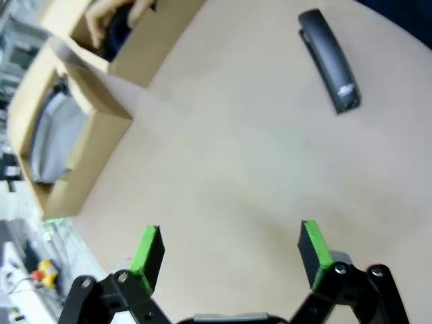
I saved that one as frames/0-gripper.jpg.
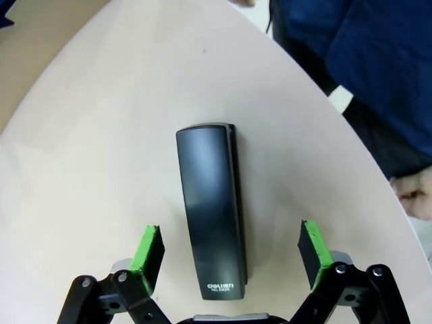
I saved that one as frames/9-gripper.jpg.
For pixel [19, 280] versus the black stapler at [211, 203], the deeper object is pixel [19, 280].
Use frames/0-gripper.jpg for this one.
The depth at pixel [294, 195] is 10.9 in.
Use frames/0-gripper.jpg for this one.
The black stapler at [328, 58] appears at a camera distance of 8.7 in.
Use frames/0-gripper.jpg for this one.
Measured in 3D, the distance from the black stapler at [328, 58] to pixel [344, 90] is 1.5 in.
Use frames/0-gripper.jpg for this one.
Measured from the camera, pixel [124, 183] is 15.1 in away.
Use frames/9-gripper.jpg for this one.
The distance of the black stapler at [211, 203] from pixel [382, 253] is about 5.8 in.
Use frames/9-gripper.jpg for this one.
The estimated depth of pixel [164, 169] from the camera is 7.2 in.
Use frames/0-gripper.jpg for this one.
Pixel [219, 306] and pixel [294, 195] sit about 7.4 in from each other.
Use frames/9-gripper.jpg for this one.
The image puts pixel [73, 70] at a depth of 7.7 in.
